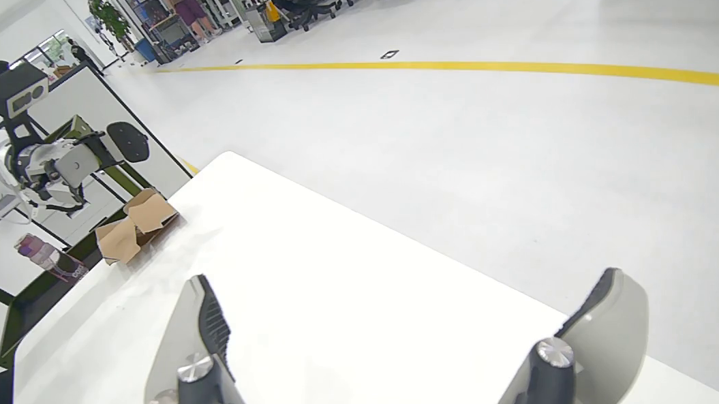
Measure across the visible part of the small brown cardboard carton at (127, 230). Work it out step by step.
Actual size ≈ 14.8 cm
Edge pixels: (102, 254), (164, 198)
Size in the image = √((164 - 102)² + (254 - 198)²) = 84 px
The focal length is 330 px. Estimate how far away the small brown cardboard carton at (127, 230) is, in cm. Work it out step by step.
Distance from the camera = focal length × actual size / size in the image = 330 × 14.8 / 84 = 58.1 cm
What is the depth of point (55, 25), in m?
3.854
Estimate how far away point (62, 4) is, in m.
3.806
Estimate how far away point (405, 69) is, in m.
1.979
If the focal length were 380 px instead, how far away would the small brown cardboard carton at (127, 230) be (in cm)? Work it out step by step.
Distance from the camera = focal length × actual size / size in the image = 380 × 14.8 / 84 = 67.0 cm
